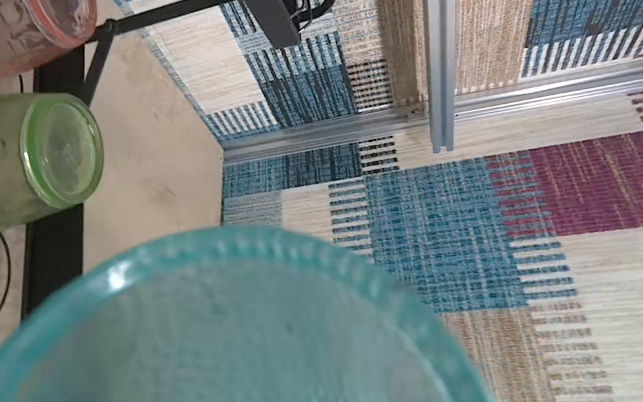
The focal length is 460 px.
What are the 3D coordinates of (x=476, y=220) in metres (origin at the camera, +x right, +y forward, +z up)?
(0.224, 0.742, -0.021)

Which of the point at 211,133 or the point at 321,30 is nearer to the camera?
the point at 321,30

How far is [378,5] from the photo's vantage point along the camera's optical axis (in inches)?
23.93

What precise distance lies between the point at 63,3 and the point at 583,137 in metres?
0.737

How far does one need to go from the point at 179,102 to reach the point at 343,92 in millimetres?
271

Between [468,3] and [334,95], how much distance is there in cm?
24.5

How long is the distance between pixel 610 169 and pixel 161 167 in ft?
2.080

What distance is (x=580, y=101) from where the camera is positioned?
770 mm

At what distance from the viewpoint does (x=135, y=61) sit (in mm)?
547

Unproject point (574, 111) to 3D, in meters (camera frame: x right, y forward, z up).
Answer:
(0.388, 0.768, 0.138)

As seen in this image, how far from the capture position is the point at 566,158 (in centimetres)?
74.4

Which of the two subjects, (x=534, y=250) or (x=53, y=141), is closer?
(x=53, y=141)

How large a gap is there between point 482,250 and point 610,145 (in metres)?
0.238

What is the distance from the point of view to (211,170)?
756mm

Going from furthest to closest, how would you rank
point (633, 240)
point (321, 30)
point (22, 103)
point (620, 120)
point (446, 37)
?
point (620, 120)
point (633, 240)
point (321, 30)
point (446, 37)
point (22, 103)

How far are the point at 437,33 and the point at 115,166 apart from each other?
394 mm

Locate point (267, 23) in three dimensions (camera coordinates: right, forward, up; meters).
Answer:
(-0.031, 0.247, 0.093)

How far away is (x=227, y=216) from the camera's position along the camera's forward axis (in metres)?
0.833

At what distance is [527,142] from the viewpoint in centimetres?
76.6

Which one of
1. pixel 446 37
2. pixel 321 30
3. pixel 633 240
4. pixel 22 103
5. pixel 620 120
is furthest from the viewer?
pixel 620 120

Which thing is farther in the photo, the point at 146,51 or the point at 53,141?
the point at 146,51

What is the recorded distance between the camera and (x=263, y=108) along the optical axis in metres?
0.779

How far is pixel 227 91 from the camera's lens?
0.730m
